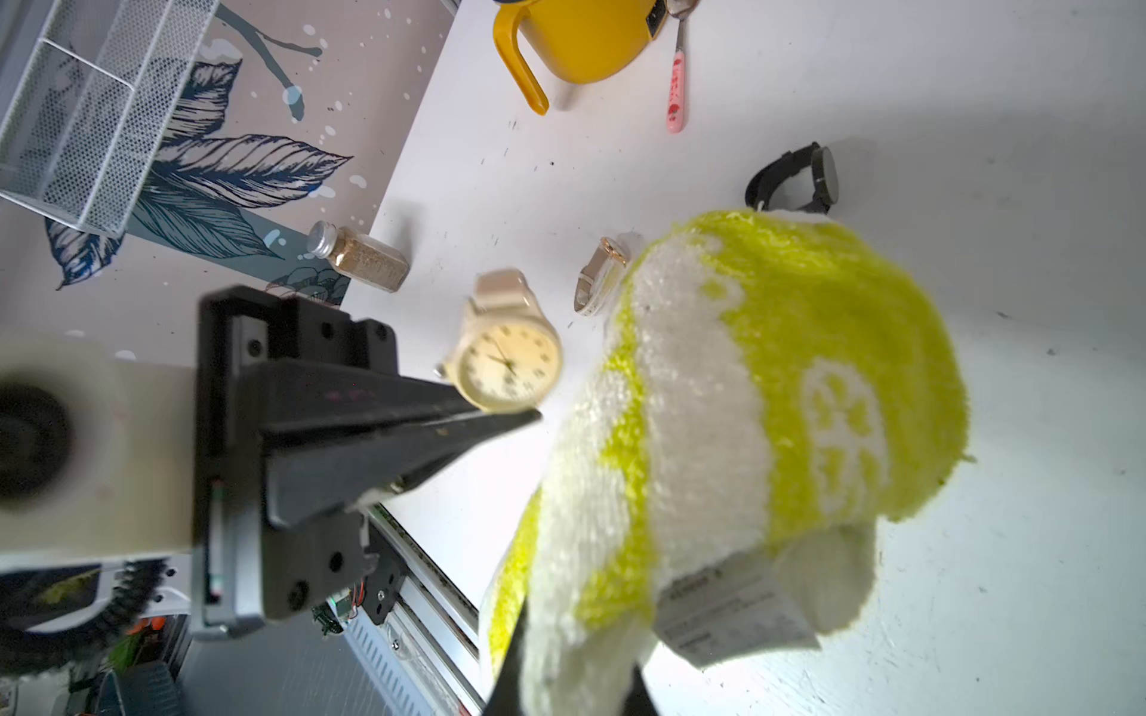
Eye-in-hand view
Tell me the width of the spice jar in the real world. Report lengths in centimetres. Answer: It measures about 5.5 centimeters.
In the real world, how wide is the beige watch seen at (503, 364)? Report lengths in centimetres. Answer: 3.1 centimeters wide.
what is distance of the black watch seen at (813, 157) to the camera
Report lengths in centimetres. Answer: Looks like 29.4 centimeters.
In three-dimensional space, how far apart are the black watch seen at (813, 157) and the spice jar seen at (364, 259)? Report lengths in centimetres. Answer: Roughly 50.6 centimeters.
